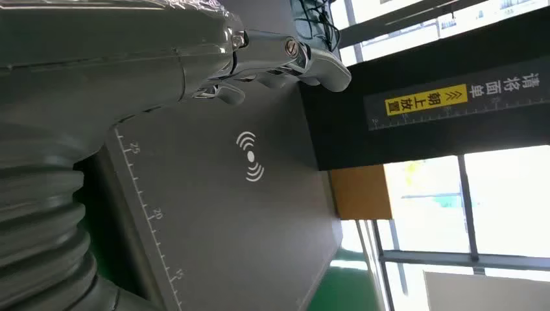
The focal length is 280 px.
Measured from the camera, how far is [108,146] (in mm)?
158

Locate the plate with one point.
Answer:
[226,194]

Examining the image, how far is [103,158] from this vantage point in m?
0.15
